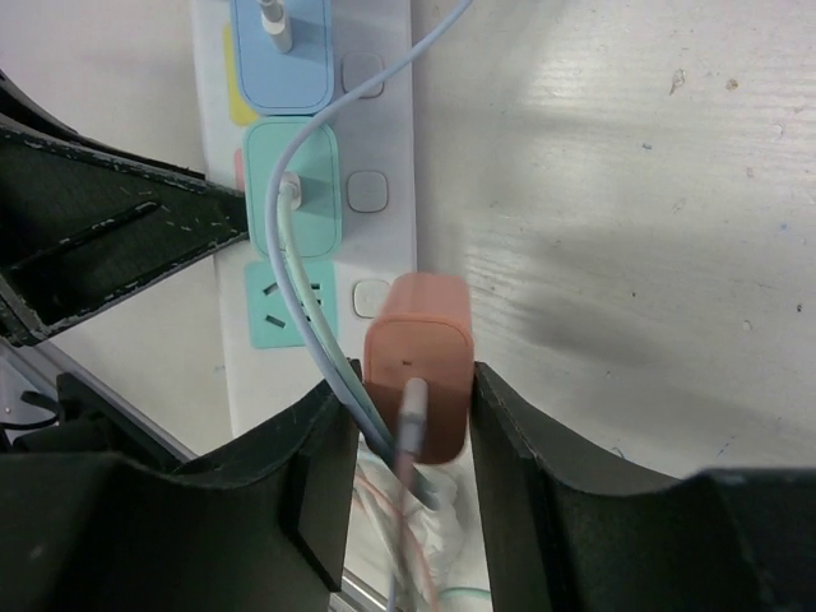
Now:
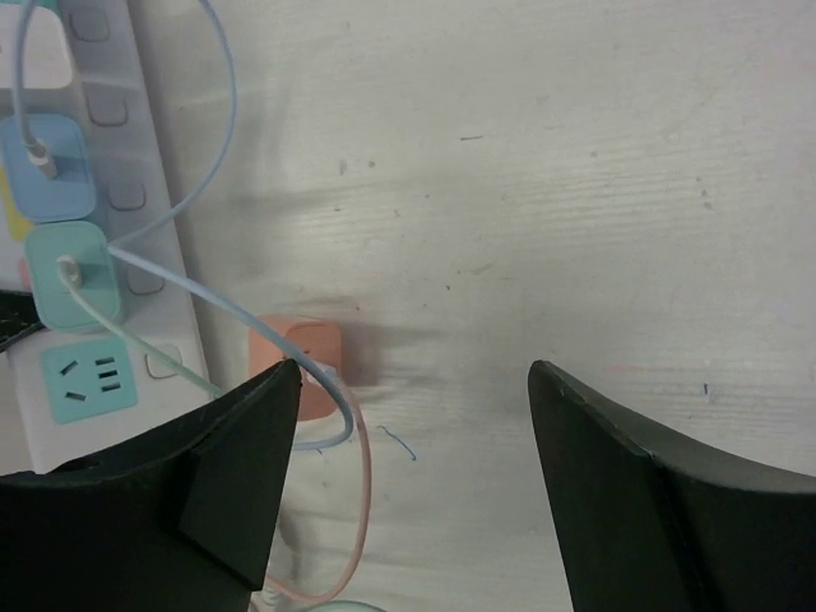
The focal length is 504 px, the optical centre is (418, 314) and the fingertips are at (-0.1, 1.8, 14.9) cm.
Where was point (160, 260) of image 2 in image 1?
[387, 171]
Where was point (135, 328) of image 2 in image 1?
[348, 253]
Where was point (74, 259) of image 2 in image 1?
[297, 171]
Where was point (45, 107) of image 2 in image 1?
out of view
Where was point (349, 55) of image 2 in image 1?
out of view
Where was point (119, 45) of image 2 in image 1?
out of view
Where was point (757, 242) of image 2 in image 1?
out of view
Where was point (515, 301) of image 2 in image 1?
out of view
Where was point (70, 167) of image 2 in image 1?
[308, 37]
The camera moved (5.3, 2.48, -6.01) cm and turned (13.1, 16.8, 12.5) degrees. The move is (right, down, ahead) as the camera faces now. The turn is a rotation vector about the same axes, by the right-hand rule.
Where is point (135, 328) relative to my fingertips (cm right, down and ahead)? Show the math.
Match in image 1: (348, 253)
Lens distortion: small
Corrected for the turn = (348, 253) rotated by (-13.1, -16.8, -12.5) degrees = (186, 404)
Shift in y = 404 - 328 = 76 px
Pixels from centre = 404 - 314 = 90 px
Depth = (focal length * move down - pixels from centre * move ahead) / shift = (504 * 2.48 - 90 * (-6.01)) / 76 = (1249.92 - (-540.9)) / 76 = 1790.82 / 76 = 23.6 cm
Right of the camera ~ -13.4 cm
Down from the camera ~ 0.7 cm
From the fingertips = (right, down, depth) - fingertips = (-13.4, 0.7, 23.6) - (-0.1, 1.8, 14.9) = (-13.3, -1.1, 8.7) cm
Between the fingers? no
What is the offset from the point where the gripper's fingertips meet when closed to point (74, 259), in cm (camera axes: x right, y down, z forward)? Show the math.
Match in image 1: (297, 171)
Lens distortion: small
Corrected for the turn = (297, 171) rotated by (-13.1, -16.8, -12.5) degrees = (112, 328)
Shift in y = 328 - 259 = 69 px
Pixels from centre = 328 - 314 = 14 px
Depth = (focal length * move down - pixels from centre * move ahead) / shift = (504 * 2.48 - 14 * (-6.01)) / 69 = (1249.92 - (-84.14)) / 69 = 1334.06 / 69 = 19.3 cm
Right of the camera ~ -13.4 cm
Down from the camera ~ -2.1 cm
From the fingertips = (right, down, depth) - fingertips = (-13.4, -2.1, 19.3) - (-0.1, 1.8, 14.9) = (-13.3, -3.9, 4.4) cm
Between the fingers? no
